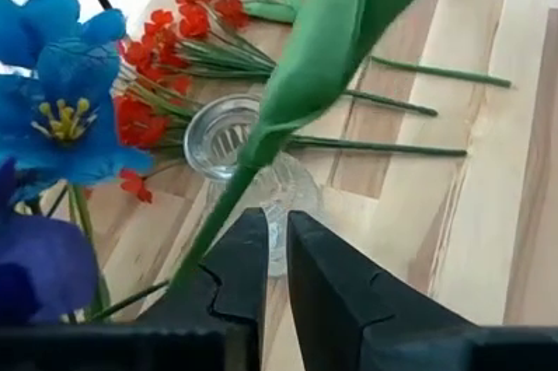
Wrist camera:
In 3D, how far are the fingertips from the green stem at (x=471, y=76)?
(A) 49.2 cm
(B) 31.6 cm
B

